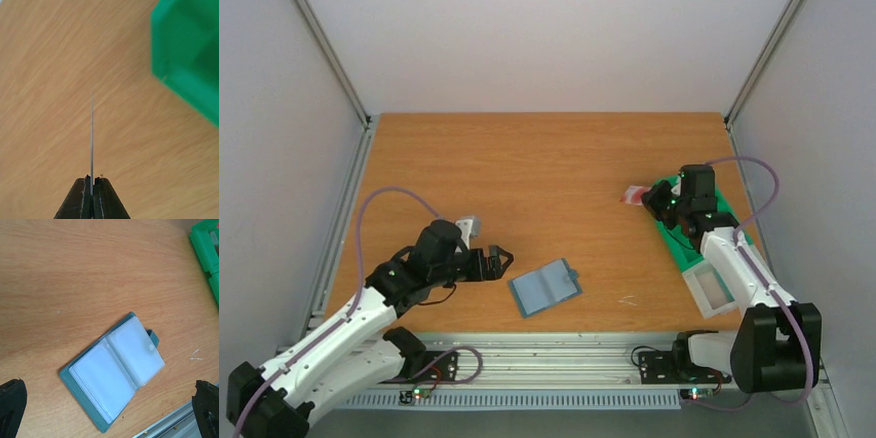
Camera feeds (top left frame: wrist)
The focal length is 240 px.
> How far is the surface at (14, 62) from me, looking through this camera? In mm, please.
407
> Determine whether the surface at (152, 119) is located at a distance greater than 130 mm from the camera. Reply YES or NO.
YES
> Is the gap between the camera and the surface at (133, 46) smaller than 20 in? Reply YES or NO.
YES
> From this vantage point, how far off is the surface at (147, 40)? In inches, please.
9.8
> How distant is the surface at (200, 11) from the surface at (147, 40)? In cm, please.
8.1
